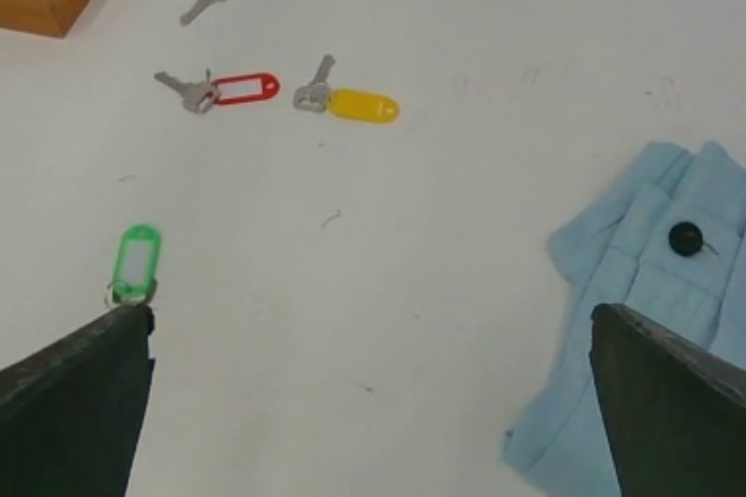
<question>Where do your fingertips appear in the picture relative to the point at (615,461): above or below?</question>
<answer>above</answer>
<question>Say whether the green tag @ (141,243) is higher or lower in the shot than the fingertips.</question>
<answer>higher</answer>
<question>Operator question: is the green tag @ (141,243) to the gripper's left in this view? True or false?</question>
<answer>true</answer>
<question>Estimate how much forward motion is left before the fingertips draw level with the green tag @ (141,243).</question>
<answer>8.1 inches</answer>
